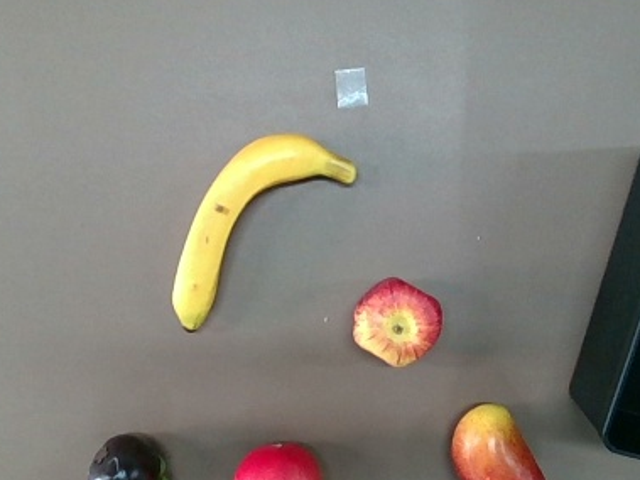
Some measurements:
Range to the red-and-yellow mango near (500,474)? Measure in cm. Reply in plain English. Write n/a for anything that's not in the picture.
The camera sees the red-and-yellow mango near (500,474) at a depth of 51.3 cm.
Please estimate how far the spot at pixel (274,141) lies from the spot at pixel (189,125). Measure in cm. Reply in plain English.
The spot at pixel (274,141) and the spot at pixel (189,125) sit about 7.8 cm from each other.
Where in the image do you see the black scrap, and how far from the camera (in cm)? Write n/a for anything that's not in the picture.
n/a
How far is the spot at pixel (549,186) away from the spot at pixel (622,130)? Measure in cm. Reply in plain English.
The spot at pixel (622,130) lies at a distance from the spot at pixel (549,186) of about 7.2 cm.
